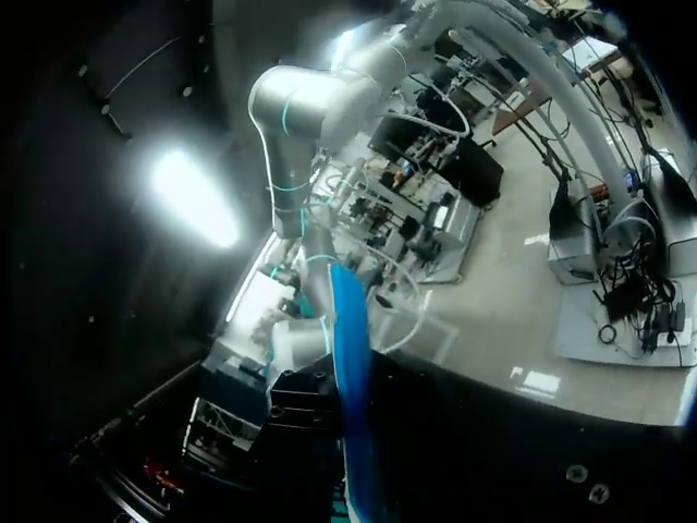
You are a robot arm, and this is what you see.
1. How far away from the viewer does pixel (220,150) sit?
About 2.48 metres
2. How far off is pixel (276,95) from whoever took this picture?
About 0.25 metres
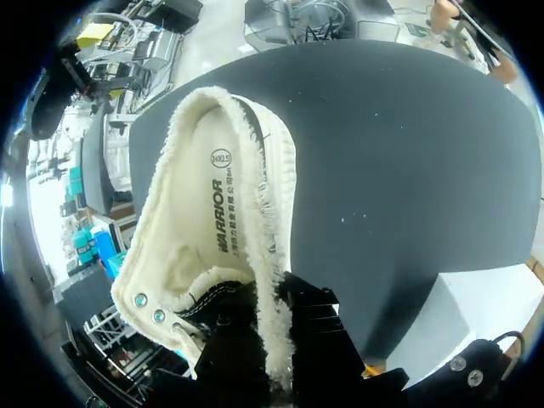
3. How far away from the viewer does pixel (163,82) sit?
About 1.11 metres
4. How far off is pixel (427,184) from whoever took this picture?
About 0.18 metres
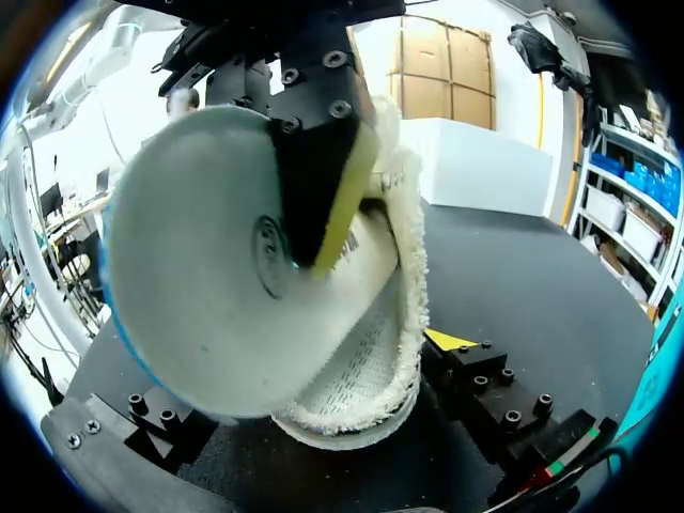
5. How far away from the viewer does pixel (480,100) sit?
About 1.07 metres
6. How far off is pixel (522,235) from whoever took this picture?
About 0.26 metres
